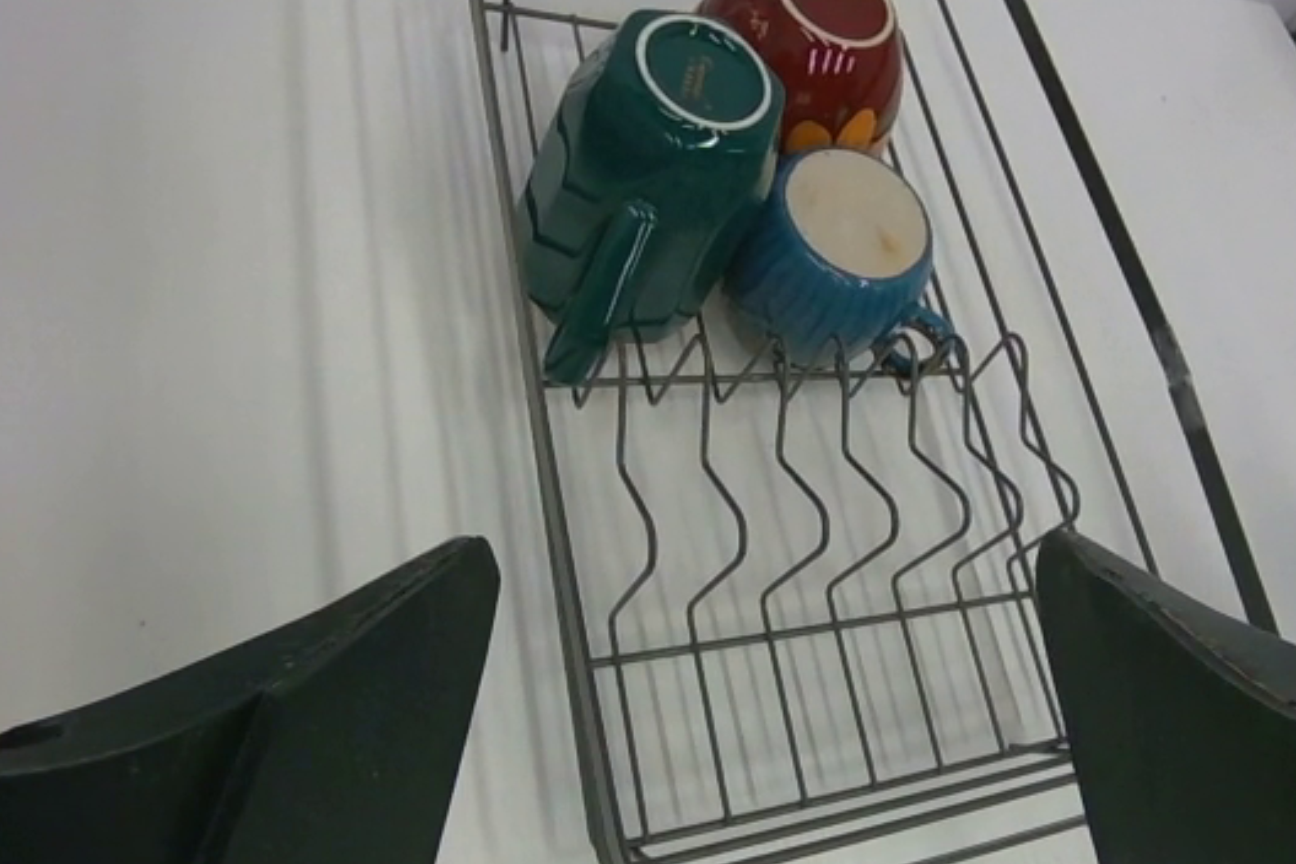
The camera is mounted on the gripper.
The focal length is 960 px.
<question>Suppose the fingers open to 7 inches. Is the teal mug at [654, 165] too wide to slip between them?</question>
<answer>No.</answer>
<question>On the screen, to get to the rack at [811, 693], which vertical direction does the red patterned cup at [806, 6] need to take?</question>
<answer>Down.</answer>
